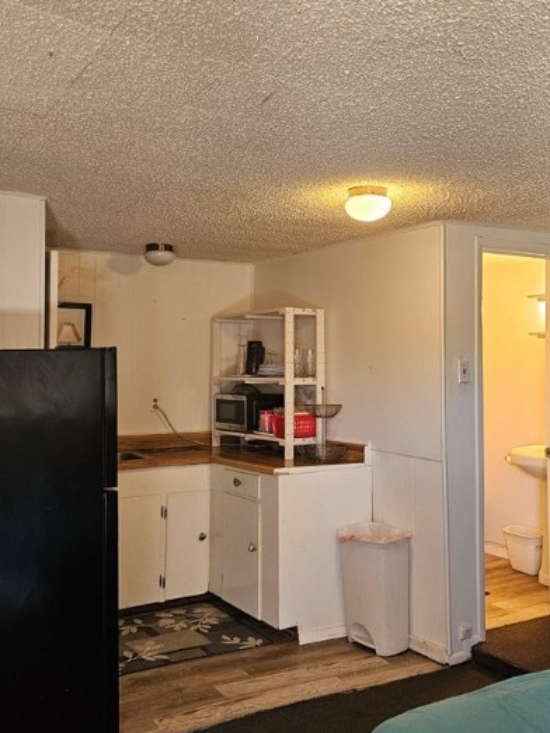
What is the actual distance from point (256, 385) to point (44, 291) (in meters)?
2.27

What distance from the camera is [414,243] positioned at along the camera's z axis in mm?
3706

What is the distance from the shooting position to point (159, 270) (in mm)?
5052

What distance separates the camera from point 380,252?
3.97 meters

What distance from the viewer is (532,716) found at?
178 cm

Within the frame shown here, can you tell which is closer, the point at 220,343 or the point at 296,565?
the point at 296,565

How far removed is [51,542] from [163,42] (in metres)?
1.83

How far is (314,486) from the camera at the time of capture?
3.91 metres

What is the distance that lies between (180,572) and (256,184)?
268 cm

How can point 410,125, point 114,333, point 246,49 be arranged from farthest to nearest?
point 114,333 > point 410,125 > point 246,49

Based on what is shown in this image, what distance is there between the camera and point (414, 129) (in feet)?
7.30

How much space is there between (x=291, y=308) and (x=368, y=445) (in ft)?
3.36

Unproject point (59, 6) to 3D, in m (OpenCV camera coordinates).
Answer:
(-0.48, -0.80, 1.47)

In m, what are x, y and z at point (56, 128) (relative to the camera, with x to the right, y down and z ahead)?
(-0.74, -0.81, 2.26)

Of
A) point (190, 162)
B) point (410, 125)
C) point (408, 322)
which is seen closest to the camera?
point (410, 125)

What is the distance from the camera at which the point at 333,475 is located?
3.94m

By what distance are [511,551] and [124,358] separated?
3.24 m

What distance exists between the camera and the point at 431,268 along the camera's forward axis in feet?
11.8

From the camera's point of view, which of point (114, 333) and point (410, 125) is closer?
point (410, 125)

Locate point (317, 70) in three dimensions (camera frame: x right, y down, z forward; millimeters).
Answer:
(115, -792, 1769)

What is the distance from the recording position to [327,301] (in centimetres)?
445

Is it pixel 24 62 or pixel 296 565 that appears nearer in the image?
pixel 24 62

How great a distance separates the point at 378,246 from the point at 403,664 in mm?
2309
